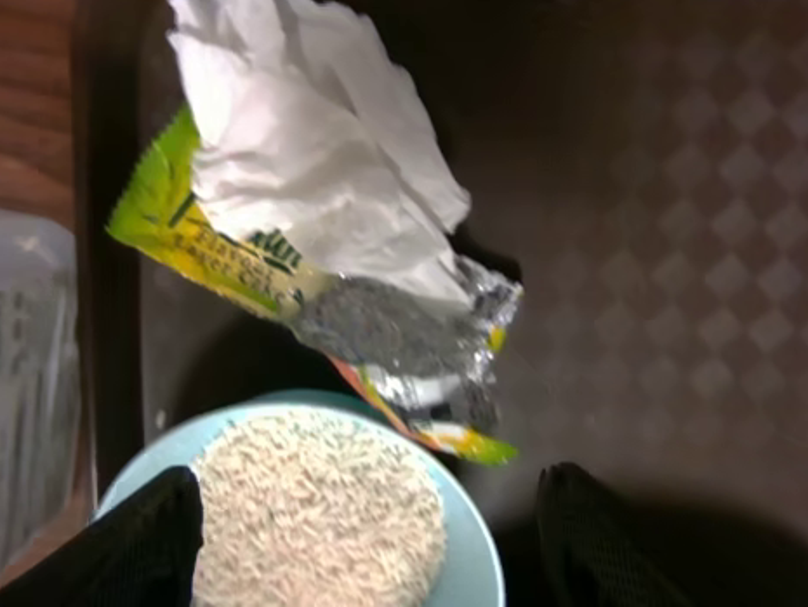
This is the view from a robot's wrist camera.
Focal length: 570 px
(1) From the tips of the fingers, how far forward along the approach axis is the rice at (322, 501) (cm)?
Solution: 6.9
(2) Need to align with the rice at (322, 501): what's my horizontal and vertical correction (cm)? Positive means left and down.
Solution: (+1.6, +7.3)
